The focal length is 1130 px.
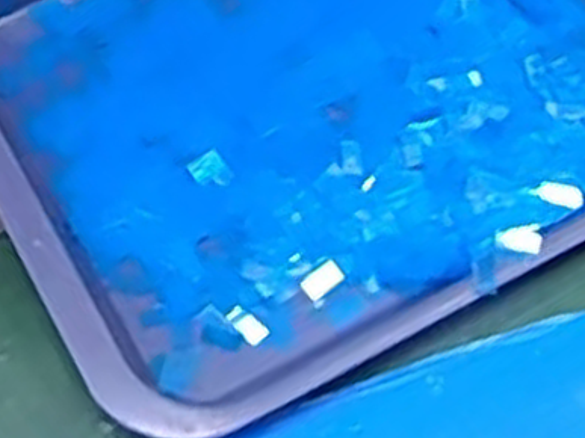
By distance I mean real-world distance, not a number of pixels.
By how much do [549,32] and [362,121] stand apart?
0.295 ft

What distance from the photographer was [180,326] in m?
0.396

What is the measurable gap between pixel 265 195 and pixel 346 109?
0.049m

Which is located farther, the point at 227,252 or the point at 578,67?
the point at 578,67

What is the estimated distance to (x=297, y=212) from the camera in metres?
0.421

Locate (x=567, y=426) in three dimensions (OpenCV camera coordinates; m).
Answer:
(0.088, 0.067, 0.388)

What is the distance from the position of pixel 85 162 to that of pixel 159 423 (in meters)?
0.114

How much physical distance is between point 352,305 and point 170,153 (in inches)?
3.49

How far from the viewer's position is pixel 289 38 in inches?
17.87

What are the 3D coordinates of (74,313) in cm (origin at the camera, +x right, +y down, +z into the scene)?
(-7.1, 3.1, 36.8)

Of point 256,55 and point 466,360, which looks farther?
point 256,55

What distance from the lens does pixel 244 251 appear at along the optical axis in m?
0.411

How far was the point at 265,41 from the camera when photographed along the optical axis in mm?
453

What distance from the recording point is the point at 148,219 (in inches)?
16.28

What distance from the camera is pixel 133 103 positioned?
17.14 inches

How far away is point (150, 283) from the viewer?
40.2cm

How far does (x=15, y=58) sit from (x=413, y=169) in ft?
0.538

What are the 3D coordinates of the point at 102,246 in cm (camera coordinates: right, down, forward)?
(-6.9, 1.0, 40.7)

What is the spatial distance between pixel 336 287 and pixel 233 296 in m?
0.037

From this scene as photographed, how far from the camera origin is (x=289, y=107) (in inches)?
17.31
